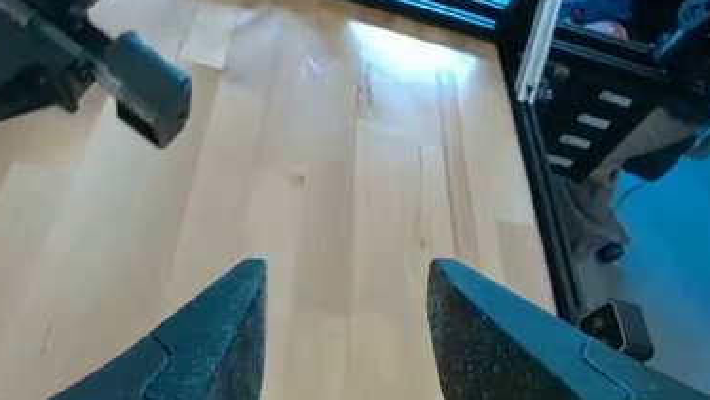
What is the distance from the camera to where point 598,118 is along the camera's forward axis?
90.3 centimetres

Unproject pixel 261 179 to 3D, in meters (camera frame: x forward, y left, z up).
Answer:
(0.541, 0.085, 0.019)

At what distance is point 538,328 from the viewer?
8.1 centimetres

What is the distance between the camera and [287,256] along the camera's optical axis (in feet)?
1.64

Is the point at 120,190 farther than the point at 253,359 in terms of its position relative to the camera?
Yes

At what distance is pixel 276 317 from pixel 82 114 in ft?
0.81

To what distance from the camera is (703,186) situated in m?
2.46

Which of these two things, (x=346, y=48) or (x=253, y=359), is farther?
(x=346, y=48)

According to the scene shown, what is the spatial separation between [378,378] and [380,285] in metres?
0.08

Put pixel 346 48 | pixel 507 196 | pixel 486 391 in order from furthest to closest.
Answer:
1. pixel 346 48
2. pixel 507 196
3. pixel 486 391

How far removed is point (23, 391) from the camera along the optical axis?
1.202 feet

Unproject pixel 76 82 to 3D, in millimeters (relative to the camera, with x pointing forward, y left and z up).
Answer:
(256, 122, 52)

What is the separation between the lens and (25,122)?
19.19 inches

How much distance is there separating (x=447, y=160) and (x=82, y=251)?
1.215ft

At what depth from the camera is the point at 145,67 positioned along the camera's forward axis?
0.25 meters

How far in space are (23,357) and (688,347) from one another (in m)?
1.92

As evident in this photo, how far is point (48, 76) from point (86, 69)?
1.6 cm

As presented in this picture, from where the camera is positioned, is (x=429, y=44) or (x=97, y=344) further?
(x=429, y=44)

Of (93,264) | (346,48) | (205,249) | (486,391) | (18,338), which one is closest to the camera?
(486,391)

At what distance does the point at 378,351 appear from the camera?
0.48 m

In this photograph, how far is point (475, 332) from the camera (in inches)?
3.44

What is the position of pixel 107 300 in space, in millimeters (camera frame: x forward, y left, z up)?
(422, 176, -72)

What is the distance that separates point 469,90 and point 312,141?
0.793 feet
